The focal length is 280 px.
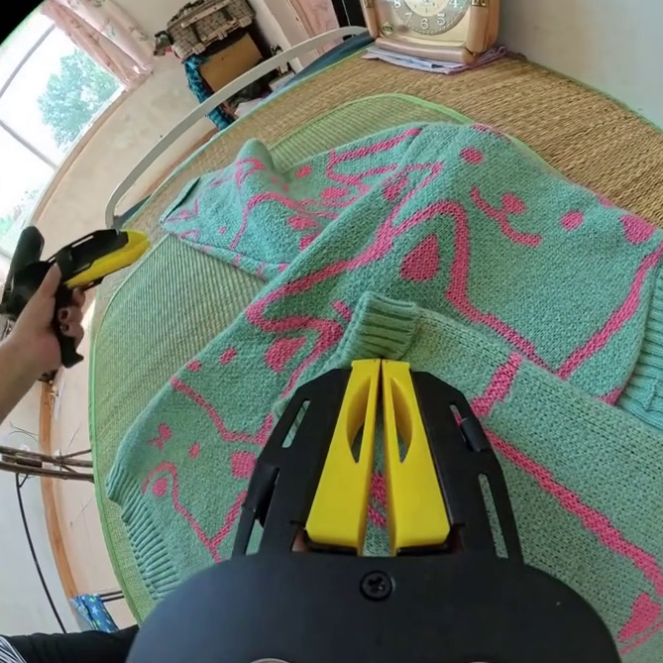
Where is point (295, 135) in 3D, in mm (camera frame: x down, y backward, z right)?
(-293, -369, -63)

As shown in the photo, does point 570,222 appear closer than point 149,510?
Yes

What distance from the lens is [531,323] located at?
13.3 cm

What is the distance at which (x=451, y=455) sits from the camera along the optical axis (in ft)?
0.225

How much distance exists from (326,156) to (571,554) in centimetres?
38.3

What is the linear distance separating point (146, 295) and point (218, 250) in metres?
0.168

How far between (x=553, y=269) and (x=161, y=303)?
1.370 feet

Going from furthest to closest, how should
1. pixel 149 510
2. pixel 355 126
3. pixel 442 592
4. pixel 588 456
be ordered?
pixel 355 126 > pixel 149 510 > pixel 588 456 > pixel 442 592

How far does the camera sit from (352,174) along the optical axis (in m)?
0.253

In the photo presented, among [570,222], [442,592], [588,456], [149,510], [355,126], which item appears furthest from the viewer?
[355,126]

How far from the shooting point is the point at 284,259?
0.754ft

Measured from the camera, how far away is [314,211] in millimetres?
243

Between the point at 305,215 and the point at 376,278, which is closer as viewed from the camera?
the point at 376,278

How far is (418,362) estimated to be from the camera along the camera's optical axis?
0.148m

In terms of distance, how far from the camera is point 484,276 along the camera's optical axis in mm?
154

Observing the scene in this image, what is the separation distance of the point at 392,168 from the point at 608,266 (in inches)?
7.19

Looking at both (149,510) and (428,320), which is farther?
(149,510)

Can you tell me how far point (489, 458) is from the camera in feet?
0.217

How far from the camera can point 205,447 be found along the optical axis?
0.209m

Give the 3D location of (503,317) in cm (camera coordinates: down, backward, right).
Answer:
(-1.1, -14.2, 9.9)

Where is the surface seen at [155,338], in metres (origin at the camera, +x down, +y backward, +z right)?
(0.002, -0.320, -0.223)

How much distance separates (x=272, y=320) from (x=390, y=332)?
8.5 cm

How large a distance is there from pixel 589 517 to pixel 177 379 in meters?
0.302
